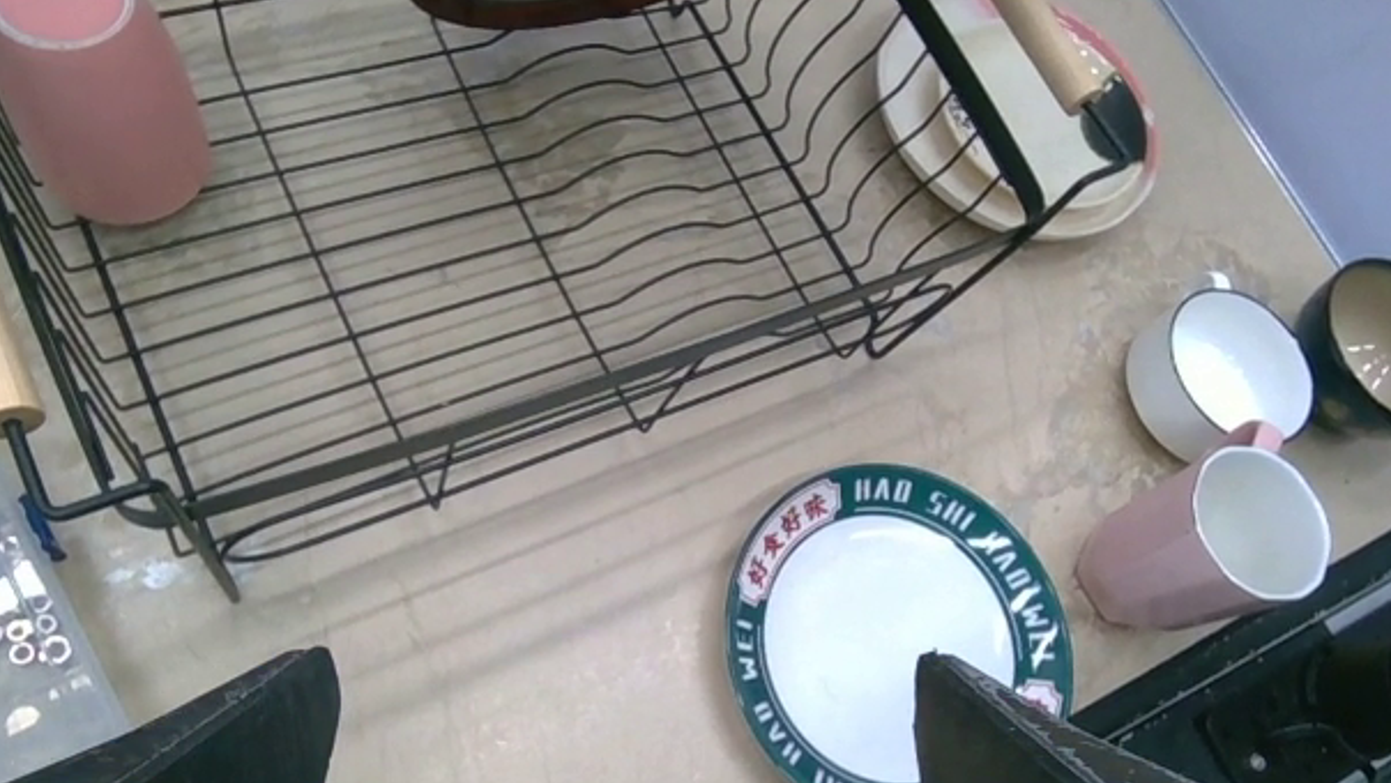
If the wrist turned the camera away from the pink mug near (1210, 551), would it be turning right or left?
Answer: left
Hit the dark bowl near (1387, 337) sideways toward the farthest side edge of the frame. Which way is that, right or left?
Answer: left
